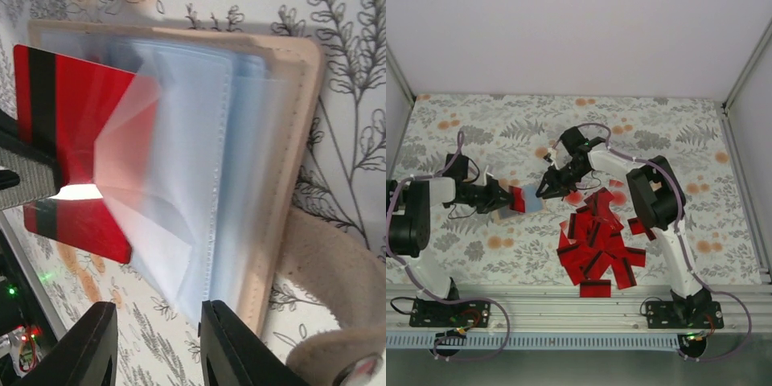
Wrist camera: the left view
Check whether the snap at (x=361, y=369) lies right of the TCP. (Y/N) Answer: Y
